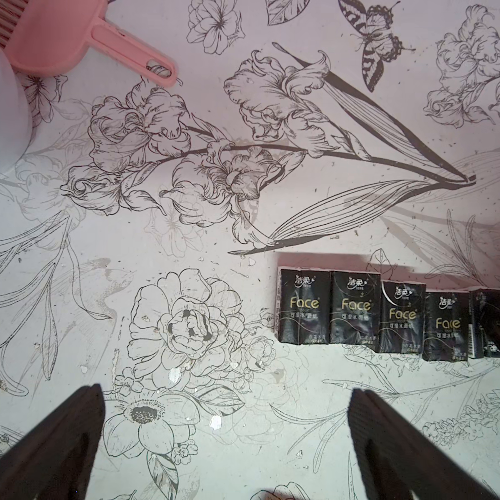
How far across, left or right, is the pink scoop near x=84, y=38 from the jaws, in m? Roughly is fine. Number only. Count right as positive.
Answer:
-0.13
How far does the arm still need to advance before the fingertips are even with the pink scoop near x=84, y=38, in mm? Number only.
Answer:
235
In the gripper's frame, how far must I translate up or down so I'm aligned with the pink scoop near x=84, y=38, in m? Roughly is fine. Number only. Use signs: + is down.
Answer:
-0.13
